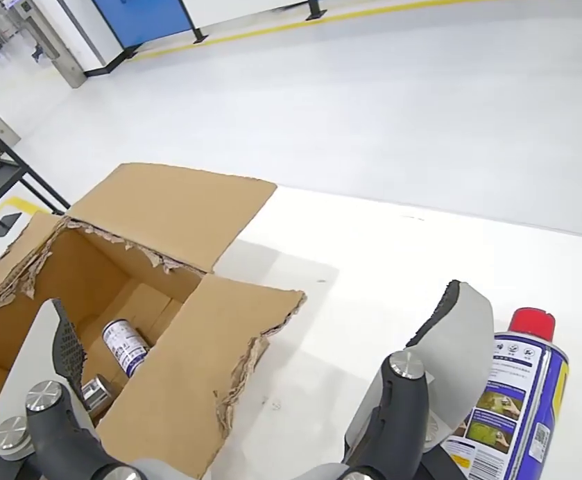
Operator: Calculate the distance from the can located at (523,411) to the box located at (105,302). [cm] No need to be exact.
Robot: 54
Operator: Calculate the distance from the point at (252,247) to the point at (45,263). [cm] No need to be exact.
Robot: 29
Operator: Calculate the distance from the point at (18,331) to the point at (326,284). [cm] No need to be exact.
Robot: 43
